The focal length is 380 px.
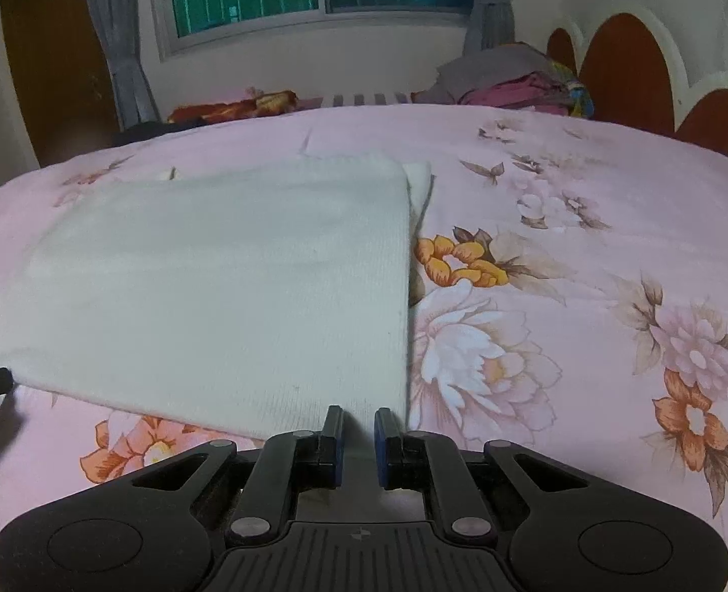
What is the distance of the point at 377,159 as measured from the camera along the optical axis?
1.108 ft

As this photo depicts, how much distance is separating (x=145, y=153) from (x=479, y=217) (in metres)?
0.46

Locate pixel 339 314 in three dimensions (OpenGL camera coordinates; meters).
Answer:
(-0.012, -0.009, -0.188)

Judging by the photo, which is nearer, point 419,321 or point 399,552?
point 399,552

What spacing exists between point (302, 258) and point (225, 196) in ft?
0.42

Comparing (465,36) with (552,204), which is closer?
(552,204)

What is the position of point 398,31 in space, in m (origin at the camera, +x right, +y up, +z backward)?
(0.161, 1.271, -1.465)

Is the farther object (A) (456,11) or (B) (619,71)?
(A) (456,11)

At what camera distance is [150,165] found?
1.331 feet

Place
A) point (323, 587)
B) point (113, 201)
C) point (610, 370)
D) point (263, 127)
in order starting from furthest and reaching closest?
point (263, 127) → point (113, 201) → point (610, 370) → point (323, 587)

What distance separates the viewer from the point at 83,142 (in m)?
1.62

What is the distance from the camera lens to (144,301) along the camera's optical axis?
208mm

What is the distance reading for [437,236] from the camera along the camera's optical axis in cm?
25.9

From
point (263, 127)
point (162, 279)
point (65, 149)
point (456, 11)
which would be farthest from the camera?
point (65, 149)

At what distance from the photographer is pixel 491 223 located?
0.897ft

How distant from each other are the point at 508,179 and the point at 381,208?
0.15 m

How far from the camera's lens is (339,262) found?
22.1cm

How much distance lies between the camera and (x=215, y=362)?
170mm

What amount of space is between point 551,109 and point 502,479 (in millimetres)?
1349

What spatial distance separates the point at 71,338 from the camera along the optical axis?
18.7cm

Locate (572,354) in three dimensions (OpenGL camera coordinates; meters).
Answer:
(0.103, -0.027, -0.163)

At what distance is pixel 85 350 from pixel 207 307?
0.09 meters

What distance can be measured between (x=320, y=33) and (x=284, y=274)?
178.1cm
